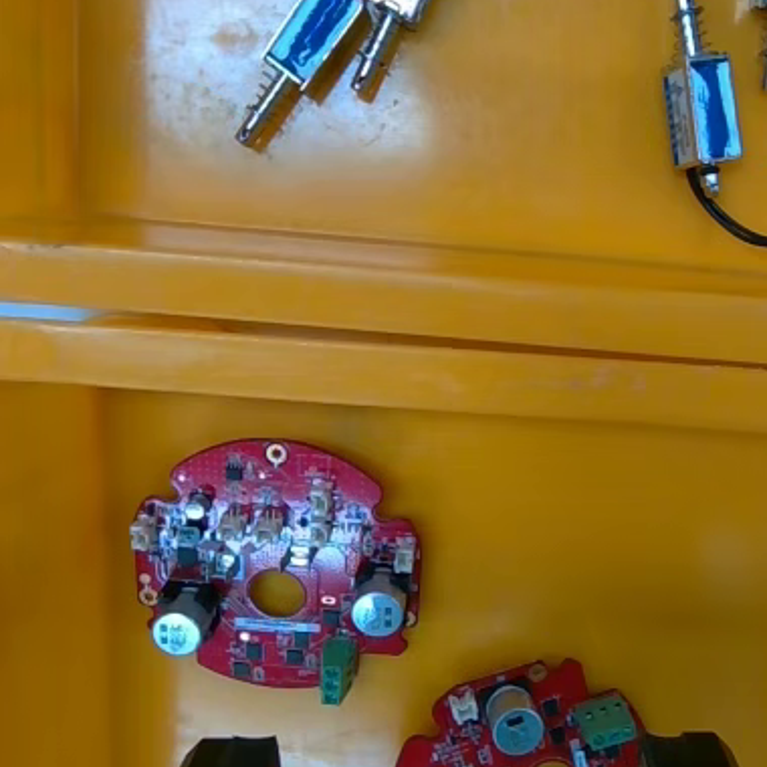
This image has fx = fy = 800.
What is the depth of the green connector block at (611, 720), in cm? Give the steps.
True span ≈ 1.7 cm
Endpoints: (580, 731), (630, 714)
Span in the image = √((630 - 580)² + (731 - 714)²) = 53 px
Depth = focal length × true span / span in the image = 800 × 1.7 / 53 = 25.7 cm
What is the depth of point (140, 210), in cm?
24.1
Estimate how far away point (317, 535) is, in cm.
24.3
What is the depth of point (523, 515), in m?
0.26
